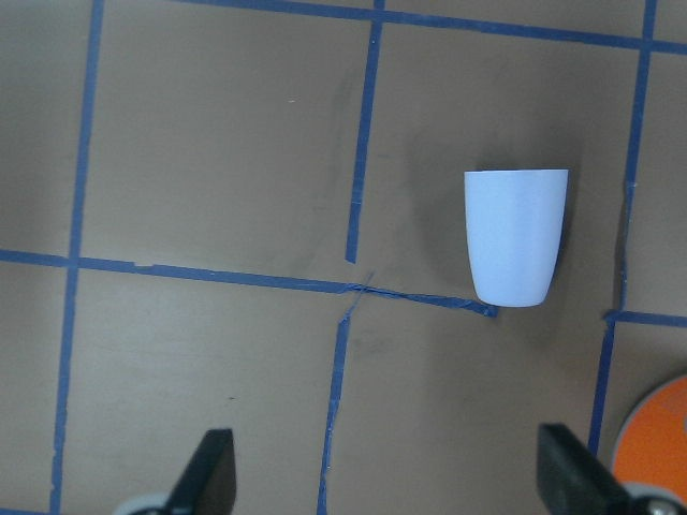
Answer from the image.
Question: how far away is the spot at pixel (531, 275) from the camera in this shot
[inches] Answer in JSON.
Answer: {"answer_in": 15.3}

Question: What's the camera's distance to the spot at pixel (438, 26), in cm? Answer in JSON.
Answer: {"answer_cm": 43.2}

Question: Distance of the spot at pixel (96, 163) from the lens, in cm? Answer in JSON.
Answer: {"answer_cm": 43.7}

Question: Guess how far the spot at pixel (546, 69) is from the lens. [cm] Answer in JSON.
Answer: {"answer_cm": 43.5}

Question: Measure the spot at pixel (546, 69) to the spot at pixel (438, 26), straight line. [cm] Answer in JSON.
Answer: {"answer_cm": 10.2}

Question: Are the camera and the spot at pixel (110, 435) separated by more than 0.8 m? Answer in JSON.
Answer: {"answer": false}

